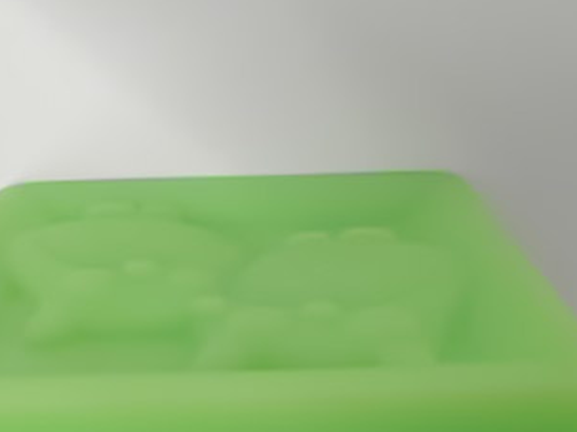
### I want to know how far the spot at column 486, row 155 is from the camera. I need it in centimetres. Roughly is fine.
11 centimetres.

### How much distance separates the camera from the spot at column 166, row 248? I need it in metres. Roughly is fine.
0.09 metres.

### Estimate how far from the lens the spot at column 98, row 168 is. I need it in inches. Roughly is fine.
4 inches.

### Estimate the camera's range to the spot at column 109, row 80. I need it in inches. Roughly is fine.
4 inches.

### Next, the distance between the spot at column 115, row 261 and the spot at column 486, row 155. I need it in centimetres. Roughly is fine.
5 centimetres.

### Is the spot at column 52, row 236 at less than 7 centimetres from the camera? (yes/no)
No.

